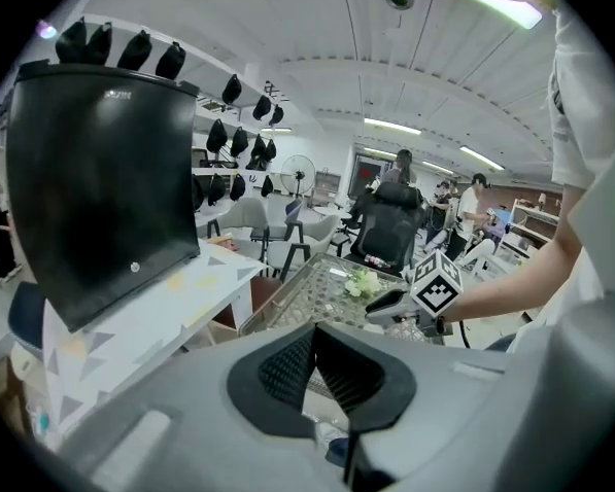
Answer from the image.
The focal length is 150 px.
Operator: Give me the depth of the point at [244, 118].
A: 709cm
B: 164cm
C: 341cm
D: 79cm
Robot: B: 164cm
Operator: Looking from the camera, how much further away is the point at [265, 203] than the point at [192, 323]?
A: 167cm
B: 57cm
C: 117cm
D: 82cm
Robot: A: 167cm
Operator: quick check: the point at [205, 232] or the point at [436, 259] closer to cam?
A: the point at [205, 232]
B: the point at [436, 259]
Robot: B: the point at [436, 259]
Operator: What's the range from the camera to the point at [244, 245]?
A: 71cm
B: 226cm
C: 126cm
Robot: C: 126cm
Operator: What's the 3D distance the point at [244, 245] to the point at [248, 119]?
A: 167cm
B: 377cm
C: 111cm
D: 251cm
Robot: A: 167cm
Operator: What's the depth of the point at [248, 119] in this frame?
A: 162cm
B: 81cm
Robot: A: 162cm
